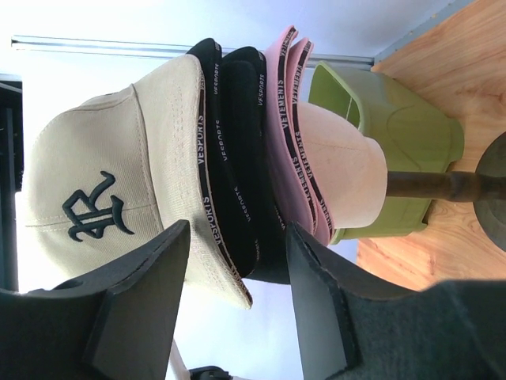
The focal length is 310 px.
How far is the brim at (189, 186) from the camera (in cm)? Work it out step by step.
True size ~ 14.2 cm
Edge pixels: (163, 64), (213, 293)
Size in pixels = sqrt((213 - 163)**2 + (293 - 64)**2) = 234 px
Distance from the camera = focal length * true size / size in pixels = 310 * 14.2 / 234 = 18.8 cm
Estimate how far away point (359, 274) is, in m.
0.084
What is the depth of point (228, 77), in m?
0.163
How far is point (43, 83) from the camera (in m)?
0.830
